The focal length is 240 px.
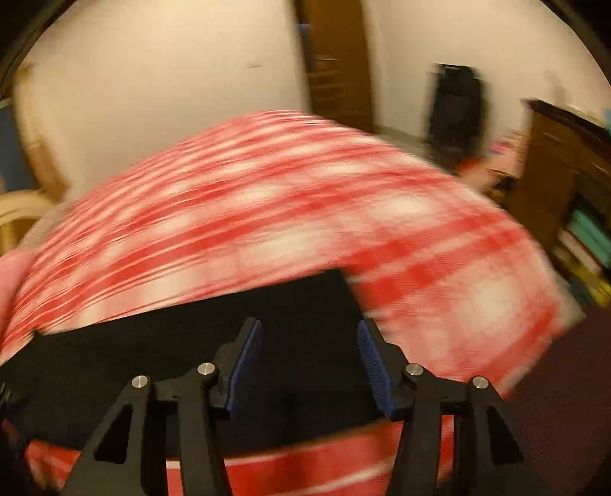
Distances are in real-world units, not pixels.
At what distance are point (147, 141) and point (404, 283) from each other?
7.849ft

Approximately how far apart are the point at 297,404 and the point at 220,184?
1.428 ft

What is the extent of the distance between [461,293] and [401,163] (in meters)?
0.310

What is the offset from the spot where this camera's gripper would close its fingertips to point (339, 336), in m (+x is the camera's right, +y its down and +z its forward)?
(0.025, 0.025, 0.056)

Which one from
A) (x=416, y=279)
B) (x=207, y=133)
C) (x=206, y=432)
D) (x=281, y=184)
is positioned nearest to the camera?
(x=206, y=432)

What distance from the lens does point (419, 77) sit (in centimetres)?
149.3

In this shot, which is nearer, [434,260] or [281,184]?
[434,260]

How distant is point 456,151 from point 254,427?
6.480 feet

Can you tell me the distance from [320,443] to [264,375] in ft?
0.234

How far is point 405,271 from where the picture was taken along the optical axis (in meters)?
0.220

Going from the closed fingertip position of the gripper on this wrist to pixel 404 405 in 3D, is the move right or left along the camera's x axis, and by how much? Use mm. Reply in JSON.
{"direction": "right", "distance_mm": 30}

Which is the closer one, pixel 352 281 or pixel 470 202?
pixel 352 281

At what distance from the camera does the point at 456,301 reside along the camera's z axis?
18.9 centimetres

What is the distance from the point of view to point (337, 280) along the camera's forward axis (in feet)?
0.741

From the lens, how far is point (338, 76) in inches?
66.70

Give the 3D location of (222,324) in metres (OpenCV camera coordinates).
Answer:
(-0.079, 0.058, 0.203)

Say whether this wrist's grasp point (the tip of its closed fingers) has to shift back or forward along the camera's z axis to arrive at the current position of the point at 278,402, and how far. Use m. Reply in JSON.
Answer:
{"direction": "forward", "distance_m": 0.027}

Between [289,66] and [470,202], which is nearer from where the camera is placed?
[470,202]

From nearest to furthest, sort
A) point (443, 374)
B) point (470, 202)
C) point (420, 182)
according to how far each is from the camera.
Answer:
point (443, 374) → point (470, 202) → point (420, 182)

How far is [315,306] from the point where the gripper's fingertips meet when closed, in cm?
7.9

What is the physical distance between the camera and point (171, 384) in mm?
67

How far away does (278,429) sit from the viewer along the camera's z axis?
14.2 cm

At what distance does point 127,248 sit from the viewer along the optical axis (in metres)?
0.343

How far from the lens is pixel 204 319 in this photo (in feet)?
0.688

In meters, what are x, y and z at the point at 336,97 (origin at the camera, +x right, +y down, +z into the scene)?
(0.271, -1.573, 1.819)

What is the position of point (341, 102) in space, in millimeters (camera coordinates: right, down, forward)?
(323, -1549, 1868)
